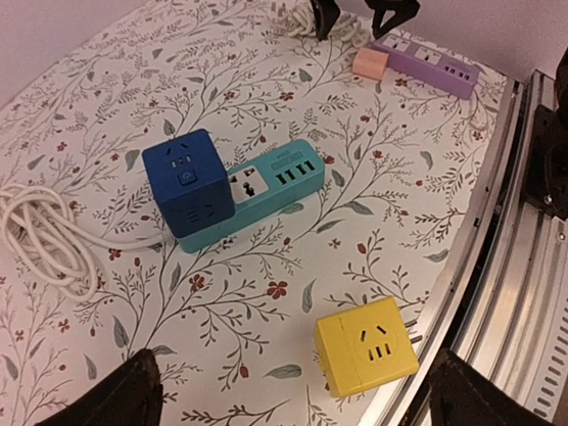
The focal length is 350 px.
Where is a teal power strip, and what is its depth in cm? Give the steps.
Position in the image: (271, 182)
Endpoints: (233, 168), (260, 220)
Span in the image = sqrt((260 - 233)^2 + (220 - 168)^2) = 59 px
Actual span: about 5.6 cm
Distance = focal length * actual span / span in the image = 350 * 5.6 / 59 = 33.2 cm
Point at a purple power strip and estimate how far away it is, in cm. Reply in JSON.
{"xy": [414, 59], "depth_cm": 43.9}
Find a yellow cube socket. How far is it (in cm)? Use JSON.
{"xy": [364, 345], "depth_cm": 21.6}
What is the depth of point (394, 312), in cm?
22.9
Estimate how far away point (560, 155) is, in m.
0.341
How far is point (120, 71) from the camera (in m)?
0.485
